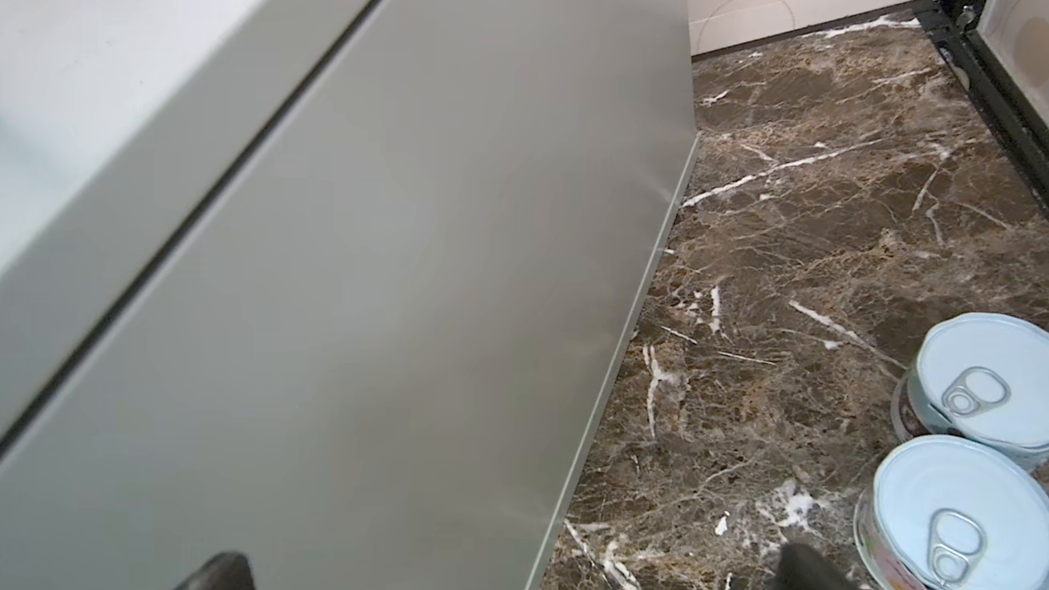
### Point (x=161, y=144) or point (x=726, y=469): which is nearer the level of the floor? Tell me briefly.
The one that's lower is point (x=726, y=469).

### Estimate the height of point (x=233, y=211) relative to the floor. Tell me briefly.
Measured up from the floor, point (x=233, y=211) is at 32.3 cm.

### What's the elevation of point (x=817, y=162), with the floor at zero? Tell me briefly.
Point (x=817, y=162) is 0.0 cm above the floor.

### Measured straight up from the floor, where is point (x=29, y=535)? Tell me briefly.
Point (x=29, y=535) is 31.4 cm above the floor.

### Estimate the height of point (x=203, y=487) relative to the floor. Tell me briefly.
Measured up from the floor, point (x=203, y=487) is at 28.4 cm.

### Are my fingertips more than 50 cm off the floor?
No.

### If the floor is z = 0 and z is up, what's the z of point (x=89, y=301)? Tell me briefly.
Measured up from the floor, point (x=89, y=301) is at 33.5 cm.

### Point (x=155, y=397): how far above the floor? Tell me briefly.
Point (x=155, y=397) is 31.0 cm above the floor.

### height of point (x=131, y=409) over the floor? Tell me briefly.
Measured up from the floor, point (x=131, y=409) is at 31.3 cm.

